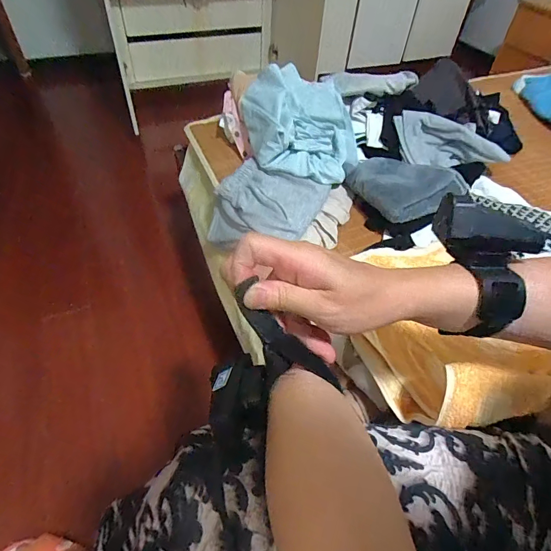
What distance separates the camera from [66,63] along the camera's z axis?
204.9 cm

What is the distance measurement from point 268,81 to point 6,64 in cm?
193.4

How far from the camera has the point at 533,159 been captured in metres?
0.974

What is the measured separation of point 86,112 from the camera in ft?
7.439

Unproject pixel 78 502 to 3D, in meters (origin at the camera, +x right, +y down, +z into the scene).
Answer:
(-0.472, 0.543, 0.915)

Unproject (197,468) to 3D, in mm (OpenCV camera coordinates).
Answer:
(-56, 139, 275)

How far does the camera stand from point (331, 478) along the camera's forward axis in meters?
0.218

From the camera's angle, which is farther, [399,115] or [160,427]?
[160,427]

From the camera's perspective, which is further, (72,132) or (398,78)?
(72,132)

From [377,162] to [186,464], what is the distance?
0.697 metres

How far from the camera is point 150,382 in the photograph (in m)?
1.050

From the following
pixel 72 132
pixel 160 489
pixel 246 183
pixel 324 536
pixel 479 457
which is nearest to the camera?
pixel 324 536

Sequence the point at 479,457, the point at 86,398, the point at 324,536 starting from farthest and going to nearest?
the point at 86,398 > the point at 479,457 > the point at 324,536

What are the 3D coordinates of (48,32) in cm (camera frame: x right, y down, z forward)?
(-113.3, -121.5, 191.1)

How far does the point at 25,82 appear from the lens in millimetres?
2070

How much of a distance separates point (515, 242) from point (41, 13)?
2.379 metres

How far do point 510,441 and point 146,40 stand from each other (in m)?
2.030

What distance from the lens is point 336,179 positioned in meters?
0.786

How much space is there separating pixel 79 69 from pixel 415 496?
2.505m

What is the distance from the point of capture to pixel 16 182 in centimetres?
235.6

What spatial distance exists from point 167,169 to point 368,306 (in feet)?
5.589

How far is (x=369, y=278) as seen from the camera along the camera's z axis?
0.267 metres

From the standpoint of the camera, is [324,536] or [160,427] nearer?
[324,536]
